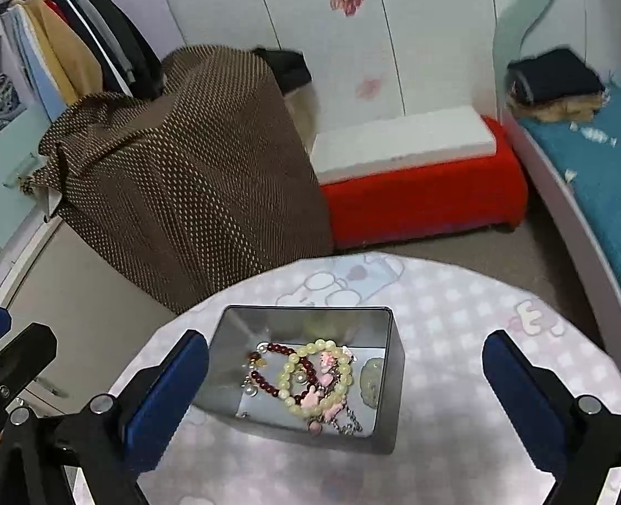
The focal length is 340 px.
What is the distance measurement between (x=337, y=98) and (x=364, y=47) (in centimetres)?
22.8

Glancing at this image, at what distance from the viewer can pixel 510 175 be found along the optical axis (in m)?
0.939

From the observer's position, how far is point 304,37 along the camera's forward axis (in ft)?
3.394

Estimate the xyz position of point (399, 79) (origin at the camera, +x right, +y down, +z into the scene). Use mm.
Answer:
(316, -633, 1102)

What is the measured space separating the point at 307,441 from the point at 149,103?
102.4 cm

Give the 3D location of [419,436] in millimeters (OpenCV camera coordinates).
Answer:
(77, 138, 218)

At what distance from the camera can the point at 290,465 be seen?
235 mm

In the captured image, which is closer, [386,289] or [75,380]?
[386,289]

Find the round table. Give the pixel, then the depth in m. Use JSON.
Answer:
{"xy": [456, 486], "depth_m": 0.181}

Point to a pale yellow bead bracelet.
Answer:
(291, 364)

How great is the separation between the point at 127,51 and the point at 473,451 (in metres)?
1.318

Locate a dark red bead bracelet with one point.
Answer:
(271,383)

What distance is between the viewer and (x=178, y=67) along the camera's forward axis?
94.5 cm

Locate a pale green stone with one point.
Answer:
(373,375)

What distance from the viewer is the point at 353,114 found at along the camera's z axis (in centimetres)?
123.8

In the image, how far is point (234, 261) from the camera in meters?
0.721

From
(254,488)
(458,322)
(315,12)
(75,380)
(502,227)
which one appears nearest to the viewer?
(254,488)

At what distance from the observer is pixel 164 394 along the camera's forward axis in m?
0.081

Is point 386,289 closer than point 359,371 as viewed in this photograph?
No

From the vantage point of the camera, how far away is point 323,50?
1066 mm

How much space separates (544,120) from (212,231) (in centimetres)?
99.9
